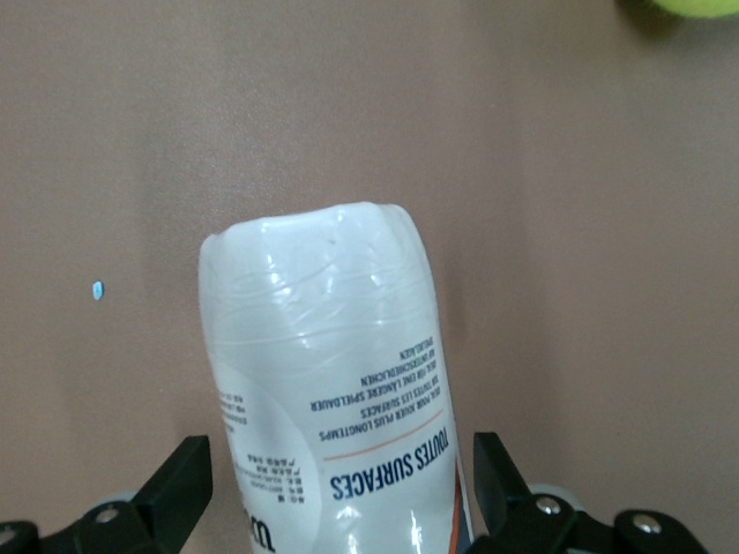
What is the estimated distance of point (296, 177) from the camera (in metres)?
0.179

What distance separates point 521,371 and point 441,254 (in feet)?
0.202

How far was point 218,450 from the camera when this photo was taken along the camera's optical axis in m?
0.182

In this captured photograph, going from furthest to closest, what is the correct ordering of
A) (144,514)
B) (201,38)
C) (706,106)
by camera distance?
(706,106)
(201,38)
(144,514)

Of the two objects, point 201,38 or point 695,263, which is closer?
point 201,38

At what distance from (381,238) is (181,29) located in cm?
12.4

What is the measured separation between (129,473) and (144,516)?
0.082 metres

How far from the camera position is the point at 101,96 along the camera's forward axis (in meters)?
0.170

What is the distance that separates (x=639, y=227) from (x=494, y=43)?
0.329 ft

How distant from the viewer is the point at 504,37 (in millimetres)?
183

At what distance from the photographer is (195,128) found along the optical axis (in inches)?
6.86

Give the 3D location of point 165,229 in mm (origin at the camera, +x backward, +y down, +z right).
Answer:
(-175, -20, -81)

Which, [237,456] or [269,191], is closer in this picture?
[237,456]

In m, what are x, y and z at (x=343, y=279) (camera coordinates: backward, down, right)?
(-0.118, 0.000, -0.008)

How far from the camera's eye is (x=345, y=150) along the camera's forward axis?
7.09 inches

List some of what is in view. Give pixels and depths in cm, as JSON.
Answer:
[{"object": "can", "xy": [329, 345], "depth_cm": 11.6}]

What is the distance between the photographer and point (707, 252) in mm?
197

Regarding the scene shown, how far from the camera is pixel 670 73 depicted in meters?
0.190
